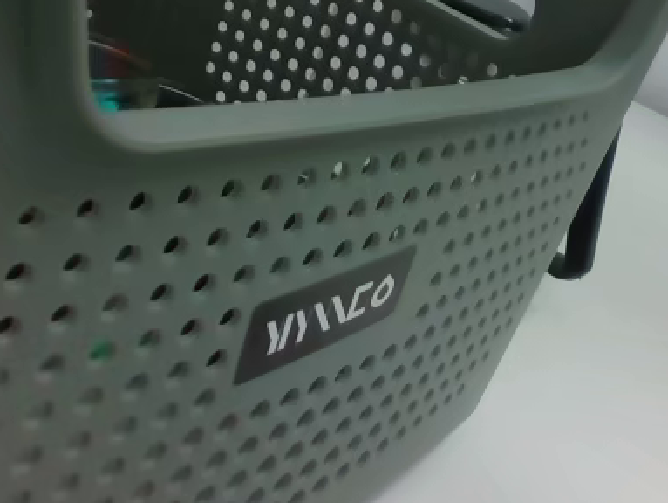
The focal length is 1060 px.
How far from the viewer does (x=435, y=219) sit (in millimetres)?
257

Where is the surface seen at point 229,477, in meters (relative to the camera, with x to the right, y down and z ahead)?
(-0.024, 0.052, 0.247)

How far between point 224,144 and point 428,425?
0.655 feet

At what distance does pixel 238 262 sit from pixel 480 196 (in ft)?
0.296

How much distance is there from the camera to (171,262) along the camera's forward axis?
0.190m

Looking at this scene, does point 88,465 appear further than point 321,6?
No

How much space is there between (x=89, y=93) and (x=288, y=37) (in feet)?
1.053

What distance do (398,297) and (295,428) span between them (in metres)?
0.041

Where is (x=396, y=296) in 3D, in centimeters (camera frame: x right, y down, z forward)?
(1.6, 1.1, 26.5)

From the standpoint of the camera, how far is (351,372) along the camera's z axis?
0.885 ft

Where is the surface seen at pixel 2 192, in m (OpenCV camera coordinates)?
(-0.048, -0.009, 0.154)

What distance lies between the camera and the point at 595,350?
0.494 m

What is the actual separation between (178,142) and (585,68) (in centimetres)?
15.2

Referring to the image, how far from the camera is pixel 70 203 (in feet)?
0.539

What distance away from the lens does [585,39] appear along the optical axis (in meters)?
0.377

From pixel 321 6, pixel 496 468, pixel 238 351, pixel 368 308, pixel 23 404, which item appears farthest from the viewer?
pixel 321 6

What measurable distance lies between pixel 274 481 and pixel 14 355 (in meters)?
0.106

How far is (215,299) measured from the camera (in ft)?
0.675

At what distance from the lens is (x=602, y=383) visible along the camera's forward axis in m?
0.468

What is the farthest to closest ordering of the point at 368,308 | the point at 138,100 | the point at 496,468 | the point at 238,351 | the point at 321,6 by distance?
the point at 321,6 → the point at 496,468 → the point at 138,100 → the point at 368,308 → the point at 238,351

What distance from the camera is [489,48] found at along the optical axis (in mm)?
406

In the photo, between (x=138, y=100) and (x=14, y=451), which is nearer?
(x=14, y=451)

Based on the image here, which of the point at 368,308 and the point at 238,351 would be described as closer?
the point at 238,351
